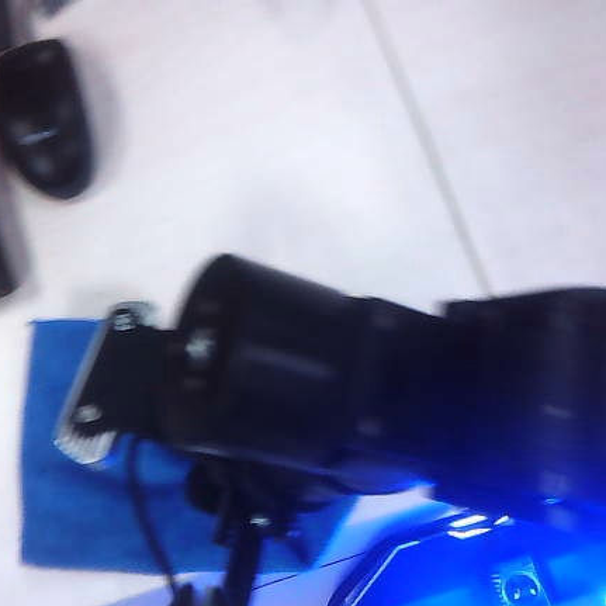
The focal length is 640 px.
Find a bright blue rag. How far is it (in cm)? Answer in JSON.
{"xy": [80, 526], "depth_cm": 38.4}
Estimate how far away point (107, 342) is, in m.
0.28
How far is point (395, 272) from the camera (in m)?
0.40
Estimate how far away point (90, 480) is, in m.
0.38
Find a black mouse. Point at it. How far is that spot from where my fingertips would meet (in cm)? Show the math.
Where the fingertips would meet: at (201, 595), depth ≈ 9.5 cm
Black mouse: at (41, 123), depth ≈ 39.5 cm
Ahead = object depth - fingertip depth = 39.5 - 9.5 = 30.0 cm
Right of the fingertips ≈ -12.8 cm
Down from the fingertips ≈ -17.1 cm
Distance = sqrt(ahead^2 + right^2 + down^2) = sqrt(30.0^2 + (-12.8)^2 + (-17.1)^2) = 36.8 cm
